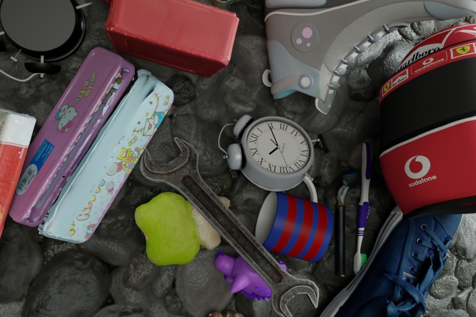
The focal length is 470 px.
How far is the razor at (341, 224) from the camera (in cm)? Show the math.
Edges: (349, 173), (335, 274)
Actual size across the view ≈ 13.9 cm
Size in the image = √((349 − 335)² + (274 − 173)²) = 102 px
Depth = focal length × actual size / size in the image = 470 × 13.9 / 102 = 64.0 cm
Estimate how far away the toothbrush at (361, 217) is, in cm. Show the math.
Edges: (368, 142), (357, 273)
Actual size across the view ≈ 18.3 cm
Size in the image = √((368 − 357)² + (273 − 142)²) = 131 px
Depth = focal length × actual size / size in the image = 470 × 18.3 / 131 = 65.7 cm
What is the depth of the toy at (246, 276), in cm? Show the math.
Edges: (217, 253), (262, 300)
Actual size across the view ≈ 8.1 cm
Size in the image = √((262 − 217)² + (300 − 253)²) = 65 px
Depth = focal length × actual size / size in the image = 470 × 8.1 / 65 = 58.6 cm
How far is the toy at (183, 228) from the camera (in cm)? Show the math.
Edges: (154, 197), (192, 260)
Actual size across the view ≈ 9.1 cm
Size in the image = √((192 − 154)² + (260 − 197)²) = 74 px
Depth = focal length × actual size / size in the image = 470 × 9.1 / 74 = 57.8 cm
